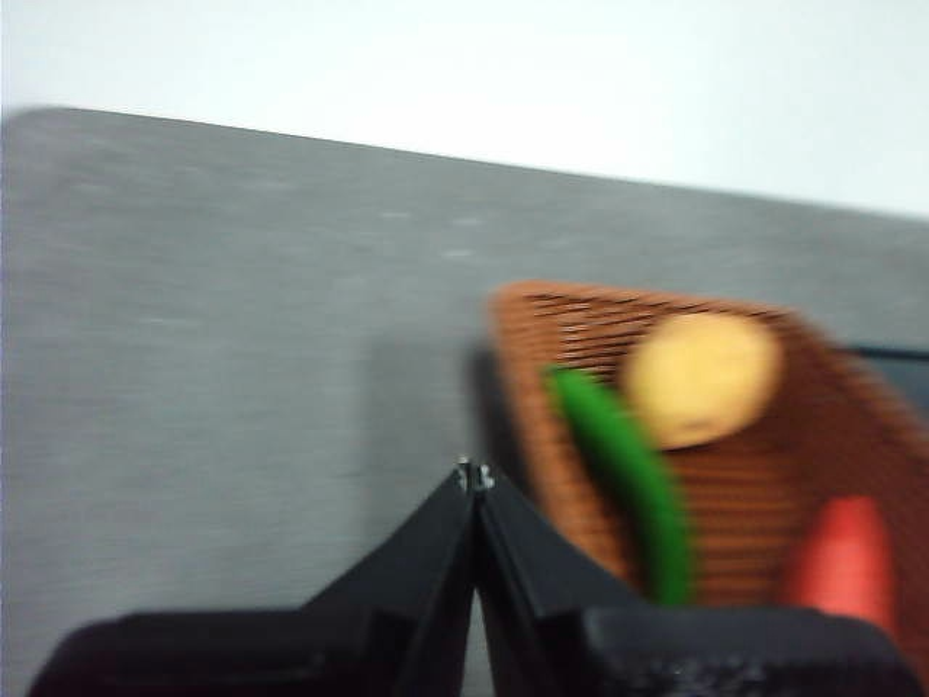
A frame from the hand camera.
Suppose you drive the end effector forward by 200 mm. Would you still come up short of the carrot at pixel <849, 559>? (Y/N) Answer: N
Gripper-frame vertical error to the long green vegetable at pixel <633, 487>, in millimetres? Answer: Down: 79 mm
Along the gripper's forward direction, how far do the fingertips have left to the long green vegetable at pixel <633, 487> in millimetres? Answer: 124 mm
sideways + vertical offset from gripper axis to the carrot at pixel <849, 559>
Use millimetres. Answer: Right: 150 mm, down: 100 mm
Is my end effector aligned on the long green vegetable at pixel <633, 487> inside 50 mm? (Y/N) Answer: N
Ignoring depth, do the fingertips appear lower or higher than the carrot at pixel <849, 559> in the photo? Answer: Higher
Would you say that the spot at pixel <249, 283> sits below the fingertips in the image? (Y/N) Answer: N
